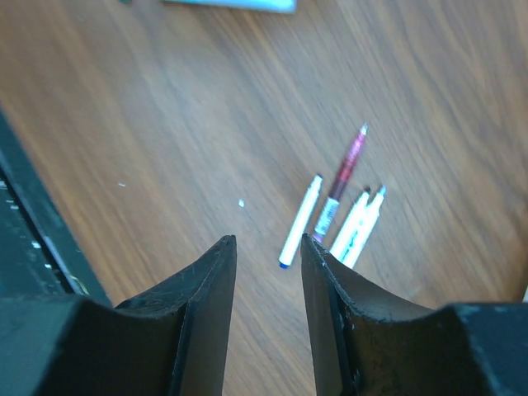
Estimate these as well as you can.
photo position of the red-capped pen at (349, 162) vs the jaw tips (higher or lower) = higher
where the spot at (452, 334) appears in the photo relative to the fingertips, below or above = below
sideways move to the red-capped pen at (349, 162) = right: 6.4 centimetres
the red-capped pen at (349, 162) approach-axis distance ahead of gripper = 10.9 centimetres
